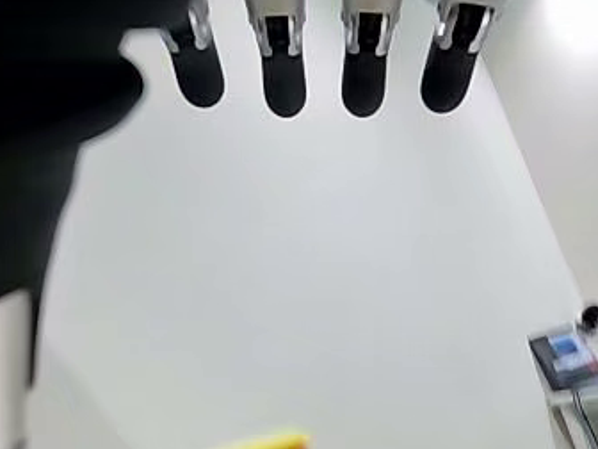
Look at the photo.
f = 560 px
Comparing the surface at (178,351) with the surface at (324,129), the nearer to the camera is the surface at (178,351).
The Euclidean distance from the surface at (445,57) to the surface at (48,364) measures 0.864 m.
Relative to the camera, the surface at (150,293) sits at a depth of 1.005 m.
